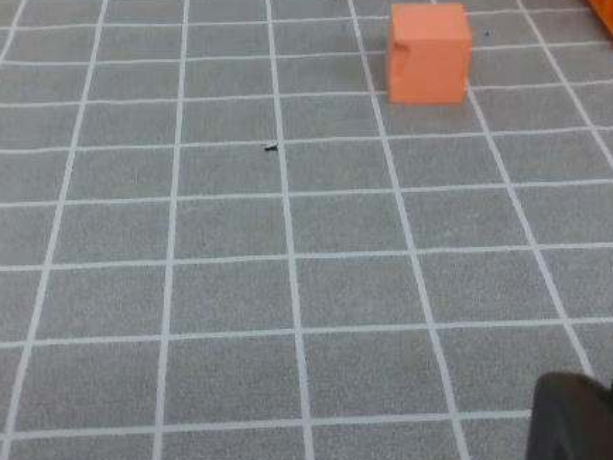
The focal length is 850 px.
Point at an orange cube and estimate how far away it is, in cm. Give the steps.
Pixel: (430, 38)
Endpoints: (429, 4), (429, 103)
Size in the image = 103 - 4 = 99 px
Physical size ≈ 4.5 cm
Distance = focal length * physical size / size in the image = 850 * 4.5 / 99 = 38.6 cm
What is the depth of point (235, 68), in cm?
41.7
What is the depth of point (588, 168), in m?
0.35
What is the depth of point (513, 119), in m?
0.38
